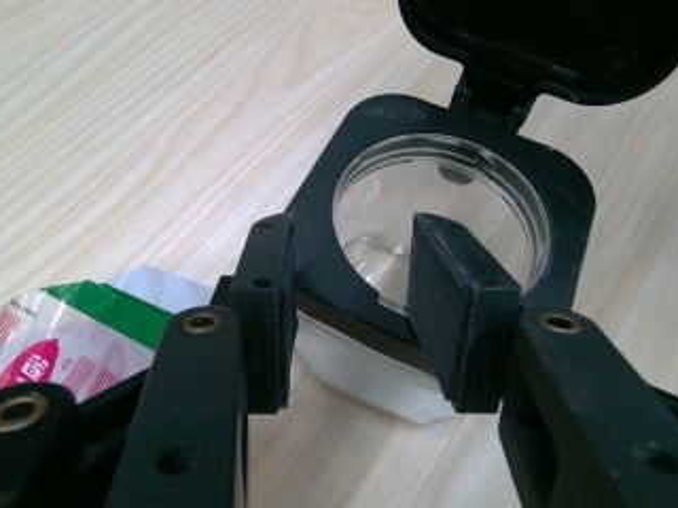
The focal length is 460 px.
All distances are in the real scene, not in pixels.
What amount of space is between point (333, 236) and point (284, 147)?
14.1 centimetres

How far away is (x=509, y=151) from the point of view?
0.433 feet

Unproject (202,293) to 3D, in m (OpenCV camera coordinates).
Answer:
(-0.036, 0.010, 0.121)

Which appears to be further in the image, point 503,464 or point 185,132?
point 185,132

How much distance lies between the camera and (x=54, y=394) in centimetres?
5.9

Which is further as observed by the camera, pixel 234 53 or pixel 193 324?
pixel 234 53

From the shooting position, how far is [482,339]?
0.259 feet

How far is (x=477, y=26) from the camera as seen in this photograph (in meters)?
0.13

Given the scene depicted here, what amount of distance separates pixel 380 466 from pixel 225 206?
0.428 ft

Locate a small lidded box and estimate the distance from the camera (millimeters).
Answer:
(359, 166), 124 millimeters

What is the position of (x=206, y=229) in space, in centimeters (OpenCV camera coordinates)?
(-6.1, -1.1, 20.9)

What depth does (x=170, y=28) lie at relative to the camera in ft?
0.90

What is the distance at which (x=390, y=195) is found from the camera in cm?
13.3

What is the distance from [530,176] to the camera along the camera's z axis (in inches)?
5.08

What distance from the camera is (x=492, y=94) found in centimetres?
14.3

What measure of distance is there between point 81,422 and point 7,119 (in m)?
0.24

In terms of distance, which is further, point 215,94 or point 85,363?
point 215,94

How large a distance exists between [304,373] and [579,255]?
111 mm
